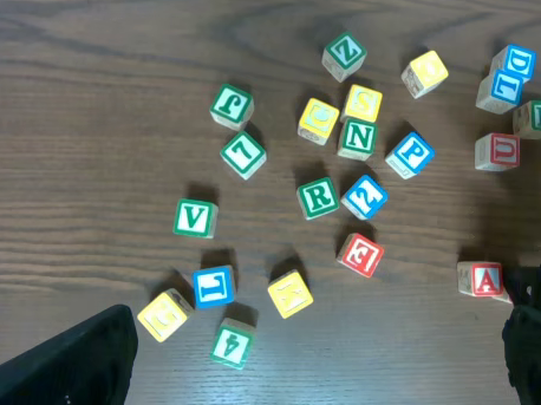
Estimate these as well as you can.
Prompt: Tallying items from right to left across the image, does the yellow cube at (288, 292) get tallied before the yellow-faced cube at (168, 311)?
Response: yes

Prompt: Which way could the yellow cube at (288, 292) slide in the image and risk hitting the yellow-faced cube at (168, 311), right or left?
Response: left

